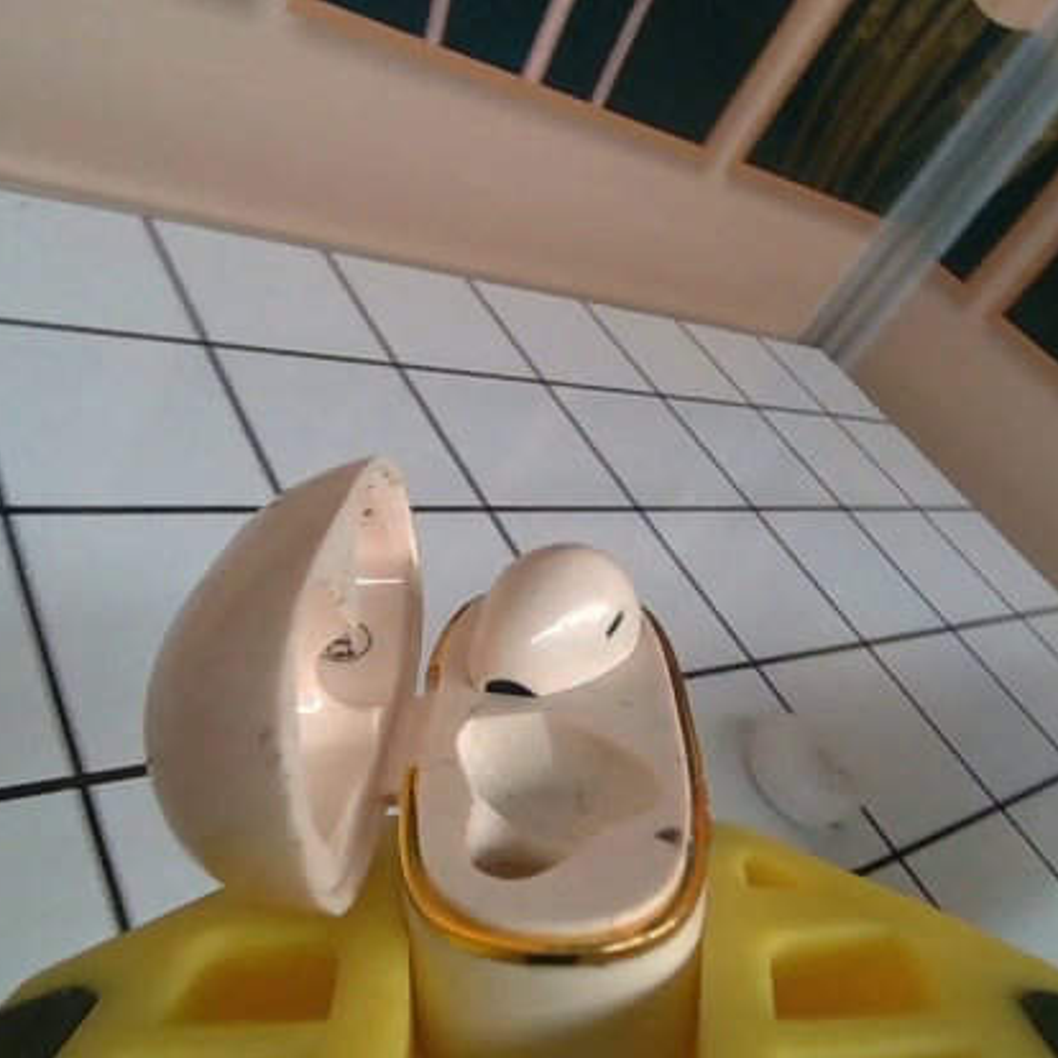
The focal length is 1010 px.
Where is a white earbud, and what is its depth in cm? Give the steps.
Pixel: (558, 624)
Edges: (555, 545), (555, 691)
Apparent span = 691 - 545 = 146 px
Actual span ≈ 1.3 cm
Distance from the camera = focal length * actual span / apparent span = 1010 * 1.3 / 146 = 9.0 cm
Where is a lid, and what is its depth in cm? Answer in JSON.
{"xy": [284, 675], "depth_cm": 6.3}
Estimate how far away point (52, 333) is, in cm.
39.0
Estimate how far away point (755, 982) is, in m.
0.064
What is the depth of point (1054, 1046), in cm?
5.7
